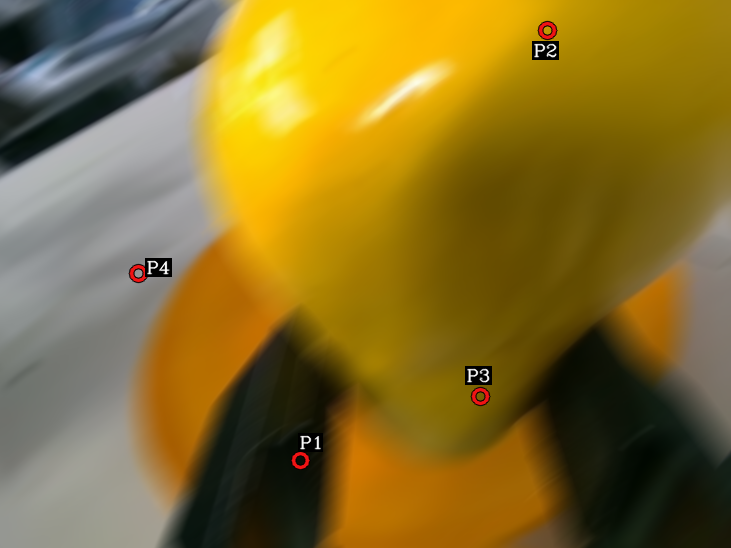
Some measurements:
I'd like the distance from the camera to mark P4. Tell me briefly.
About 11.7 inches.
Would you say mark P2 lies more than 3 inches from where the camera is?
no
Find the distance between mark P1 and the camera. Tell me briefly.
It's roughly 2.4 inches from the lens.
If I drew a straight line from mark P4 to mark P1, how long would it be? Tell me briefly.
Around 10.8 inches, point to point.
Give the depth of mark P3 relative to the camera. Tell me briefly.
2.5 inches from the camera.
